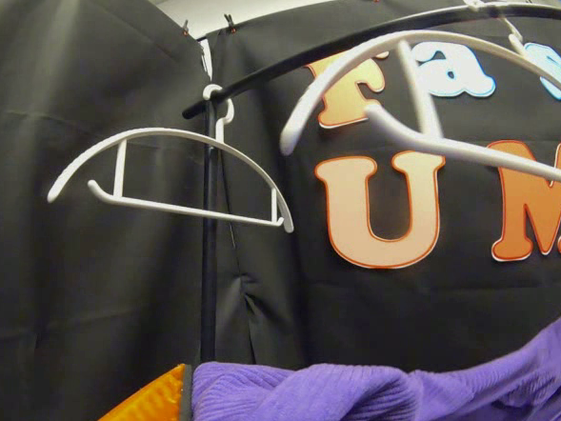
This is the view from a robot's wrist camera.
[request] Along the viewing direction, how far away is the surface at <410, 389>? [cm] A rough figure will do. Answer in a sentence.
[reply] The surface at <410, 389> is at a depth of 10 cm.
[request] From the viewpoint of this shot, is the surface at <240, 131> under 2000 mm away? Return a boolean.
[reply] True
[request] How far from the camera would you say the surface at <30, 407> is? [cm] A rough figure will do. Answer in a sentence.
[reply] The surface at <30, 407> is at a depth of 23 cm.
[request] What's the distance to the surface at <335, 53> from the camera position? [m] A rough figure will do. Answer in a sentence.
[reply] From where the picture was taken, the surface at <335, 53> is about 0.27 m away.
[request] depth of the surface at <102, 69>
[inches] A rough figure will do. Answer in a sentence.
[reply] The surface at <102, 69> appears at a camera distance of 19 in.
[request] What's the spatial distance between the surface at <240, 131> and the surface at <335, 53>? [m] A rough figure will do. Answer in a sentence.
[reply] A straight line from the surface at <240, 131> to the surface at <335, 53> would be 0.63 m long.
